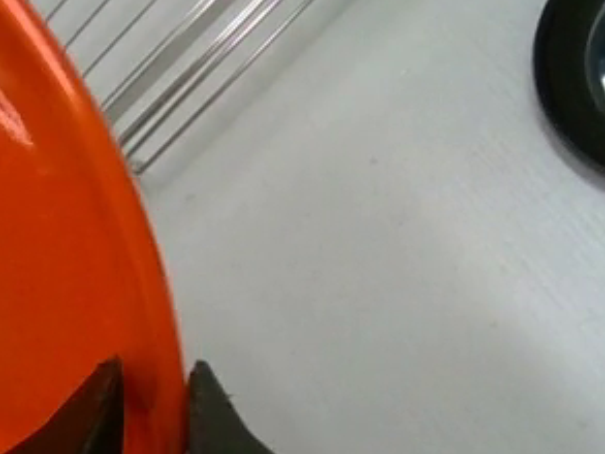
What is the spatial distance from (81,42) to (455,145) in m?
0.286

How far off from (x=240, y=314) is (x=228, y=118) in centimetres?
12.8

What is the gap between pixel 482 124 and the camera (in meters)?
0.468

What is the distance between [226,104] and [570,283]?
0.237 metres

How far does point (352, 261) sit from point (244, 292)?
2.75 inches

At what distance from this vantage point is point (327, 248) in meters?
0.485

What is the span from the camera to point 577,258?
0.435m

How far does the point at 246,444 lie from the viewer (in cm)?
10.0

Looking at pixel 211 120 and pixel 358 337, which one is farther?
pixel 211 120

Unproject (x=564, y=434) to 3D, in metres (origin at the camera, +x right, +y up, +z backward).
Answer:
(0.130, -0.105, -0.418)

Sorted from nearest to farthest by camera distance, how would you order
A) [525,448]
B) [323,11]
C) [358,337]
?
[525,448] → [358,337] → [323,11]

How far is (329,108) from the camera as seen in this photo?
50.4 centimetres

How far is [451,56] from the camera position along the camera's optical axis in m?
0.483

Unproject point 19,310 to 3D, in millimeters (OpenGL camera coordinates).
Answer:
(-62, -18, -170)

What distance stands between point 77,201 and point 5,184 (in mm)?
20

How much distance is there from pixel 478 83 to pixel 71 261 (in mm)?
357

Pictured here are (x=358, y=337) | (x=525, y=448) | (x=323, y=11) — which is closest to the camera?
(x=525, y=448)

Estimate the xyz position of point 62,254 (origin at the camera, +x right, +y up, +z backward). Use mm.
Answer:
(-48, -6, -158)

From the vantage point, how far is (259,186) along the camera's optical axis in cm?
51.0

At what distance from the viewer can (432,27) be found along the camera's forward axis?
0.491m

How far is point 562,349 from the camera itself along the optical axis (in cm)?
42.8

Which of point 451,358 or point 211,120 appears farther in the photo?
point 211,120

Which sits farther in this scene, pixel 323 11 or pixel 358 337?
pixel 323 11
